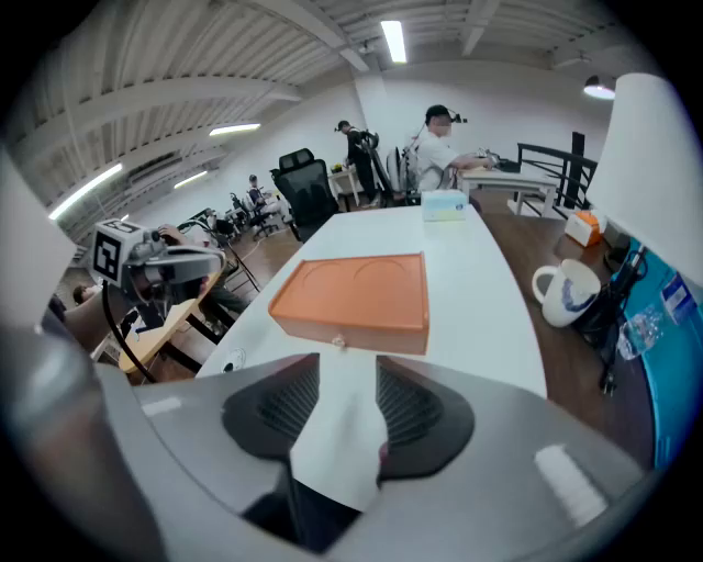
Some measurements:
Q1. 1.3 in — is pixel (290, 413) closer than that to the camera?
A1. nope

Q2. What's the range from the camera to pixel (289, 156) in inches? A rough figure will do.
A2. roughly 52 in

Q3. Judge whether pixel (214, 262) lies more than 5 in away from the camera.
A3. yep

Q4. Can you measure pixel (289, 156) to pixel (450, 204) in inches? A rough figure will do.
A4. roughly 62 in

